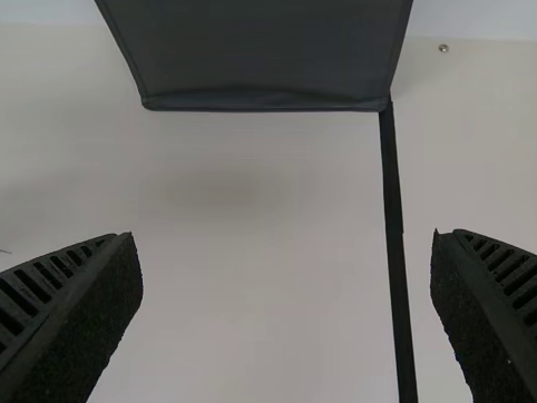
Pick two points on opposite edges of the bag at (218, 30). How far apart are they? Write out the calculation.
Physical size ≈ 29.0 cm
Opposite edges: (110, 30), (404, 30)
Size in the image = 404 - 110 = 294 px
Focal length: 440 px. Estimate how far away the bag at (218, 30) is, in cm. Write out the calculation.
Depth = focal length * physical size / size in the image = 440 * 29.0 / 294 = 43.4 cm
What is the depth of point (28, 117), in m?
0.51
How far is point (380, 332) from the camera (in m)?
0.43
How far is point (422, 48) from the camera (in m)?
0.59
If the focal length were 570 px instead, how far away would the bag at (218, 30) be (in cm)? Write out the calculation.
Depth = focal length * physical size / size in the image = 570 * 29.0 / 294 = 56.2 cm
